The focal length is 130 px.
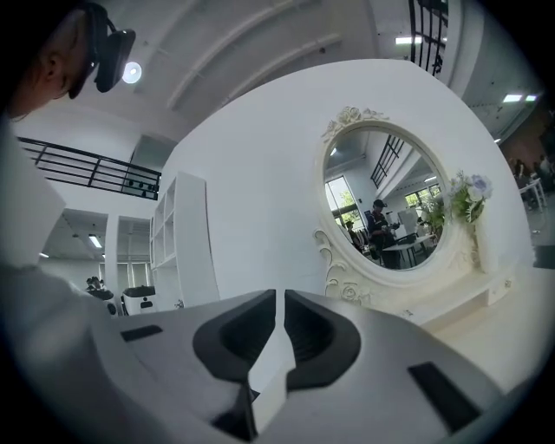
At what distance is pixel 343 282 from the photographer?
385mm

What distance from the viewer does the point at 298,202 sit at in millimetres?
573

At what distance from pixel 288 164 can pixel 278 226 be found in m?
0.316

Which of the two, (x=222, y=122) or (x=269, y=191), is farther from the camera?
(x=222, y=122)

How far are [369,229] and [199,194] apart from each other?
45.28 inches

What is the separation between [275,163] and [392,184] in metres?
0.550

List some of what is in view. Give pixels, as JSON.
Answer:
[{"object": "black railing", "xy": [87, 173]}]

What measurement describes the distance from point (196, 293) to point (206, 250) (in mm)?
310

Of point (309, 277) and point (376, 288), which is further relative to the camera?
point (309, 277)

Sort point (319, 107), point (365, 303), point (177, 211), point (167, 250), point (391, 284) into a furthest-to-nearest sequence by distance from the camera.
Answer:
1. point (167, 250)
2. point (177, 211)
3. point (319, 107)
4. point (365, 303)
5. point (391, 284)

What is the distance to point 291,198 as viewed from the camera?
23.35 inches

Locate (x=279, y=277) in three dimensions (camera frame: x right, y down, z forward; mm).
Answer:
(1, 240, 591)

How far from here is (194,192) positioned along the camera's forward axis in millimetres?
928

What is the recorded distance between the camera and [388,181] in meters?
0.397

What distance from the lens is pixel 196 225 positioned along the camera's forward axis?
2.838 feet

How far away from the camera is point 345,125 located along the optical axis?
0.421 meters

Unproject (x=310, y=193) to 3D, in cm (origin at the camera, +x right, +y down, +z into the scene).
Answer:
(13.2, -13.8, 54.8)

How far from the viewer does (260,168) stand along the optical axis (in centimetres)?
71.1
